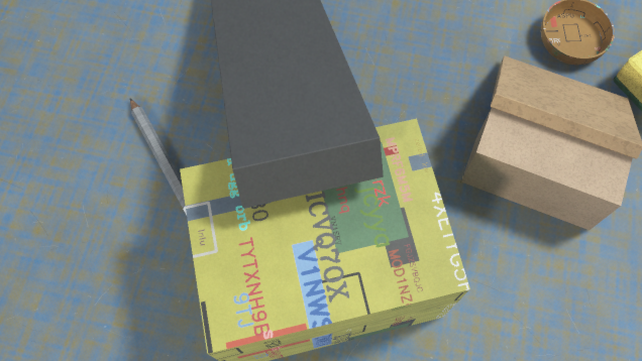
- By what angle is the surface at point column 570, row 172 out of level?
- 0°.
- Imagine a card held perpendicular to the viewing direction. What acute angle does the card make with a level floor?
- 20°.
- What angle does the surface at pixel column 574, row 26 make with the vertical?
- 90°.
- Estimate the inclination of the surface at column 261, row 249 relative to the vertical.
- 90°.
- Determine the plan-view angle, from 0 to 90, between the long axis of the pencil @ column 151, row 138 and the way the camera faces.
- 29°.
